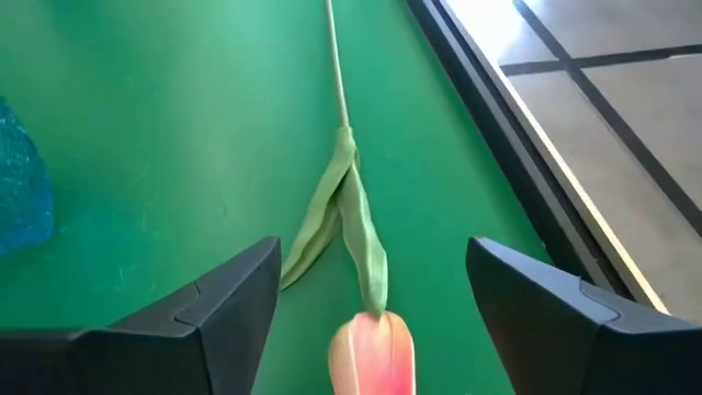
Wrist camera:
the green table at (165, 143)–the tulip at (371, 350) distance (mm) ... 175
estimated depth of the green table at (165, 143) (mm) ... 218
range to pixel (478, 284) (mm) ... 100
